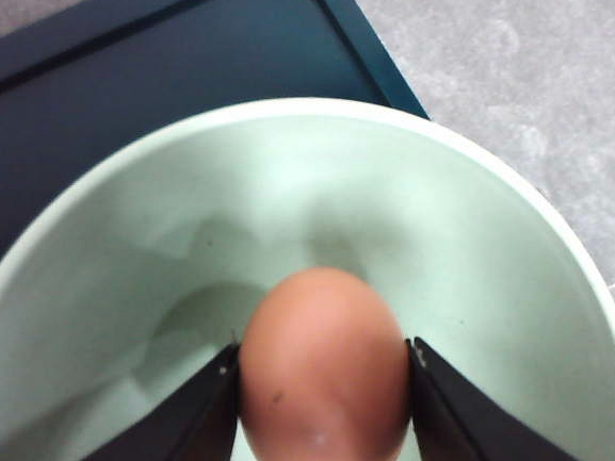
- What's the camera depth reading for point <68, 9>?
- 14.9 centimetres
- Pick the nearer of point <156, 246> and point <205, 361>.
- point <156, 246>
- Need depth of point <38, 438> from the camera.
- 10.4 centimetres
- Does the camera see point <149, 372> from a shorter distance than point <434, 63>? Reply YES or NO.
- YES
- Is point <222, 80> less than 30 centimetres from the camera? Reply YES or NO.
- YES
